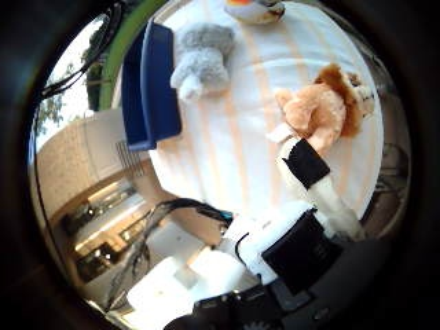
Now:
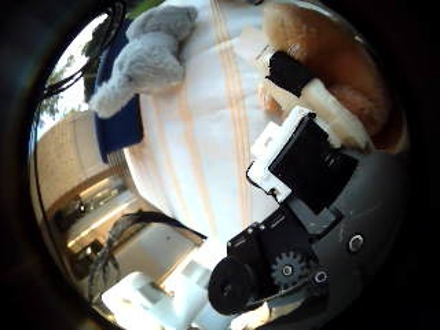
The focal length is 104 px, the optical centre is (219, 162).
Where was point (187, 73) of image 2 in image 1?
[232, 81]
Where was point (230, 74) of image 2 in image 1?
[264, 86]
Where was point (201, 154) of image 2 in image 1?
[243, 138]
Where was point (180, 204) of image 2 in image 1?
[216, 185]
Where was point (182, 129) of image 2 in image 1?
[227, 121]
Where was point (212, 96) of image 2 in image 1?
[253, 99]
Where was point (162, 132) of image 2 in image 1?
[206, 124]
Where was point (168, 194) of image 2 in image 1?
[203, 179]
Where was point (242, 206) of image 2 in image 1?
[274, 173]
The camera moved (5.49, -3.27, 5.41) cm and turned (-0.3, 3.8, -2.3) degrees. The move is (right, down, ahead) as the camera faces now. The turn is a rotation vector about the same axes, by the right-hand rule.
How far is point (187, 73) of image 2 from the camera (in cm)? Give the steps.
Same point in image 1: (232, 81)
Lens distortion: too large to triangulate
Depth by eye: about 9.5 cm
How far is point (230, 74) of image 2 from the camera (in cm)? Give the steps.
Same point in image 1: (264, 86)
Lens distortion: too large to triangulate
Depth by eye: about 7.7 cm
